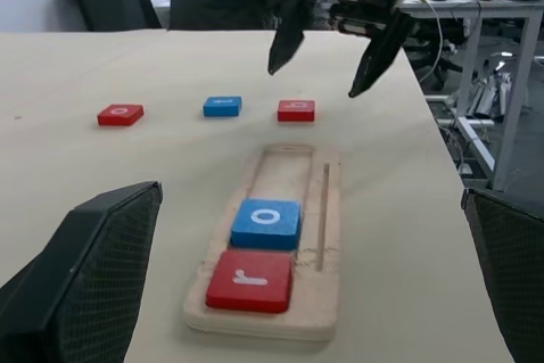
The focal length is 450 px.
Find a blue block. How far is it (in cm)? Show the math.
Location: (265, 223)
Endpoints: (234, 223), (301, 226)
Size in the image = √((301 − 234)² + (226 − 223)²) = 67 px
Actual size ≈ 3.3 cm
Depth = focal length × actual size / size in the image = 450 × 3.3 / 67 = 22.2 cm
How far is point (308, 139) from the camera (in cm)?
33.9
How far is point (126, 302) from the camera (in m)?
0.079
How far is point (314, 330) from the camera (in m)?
0.169
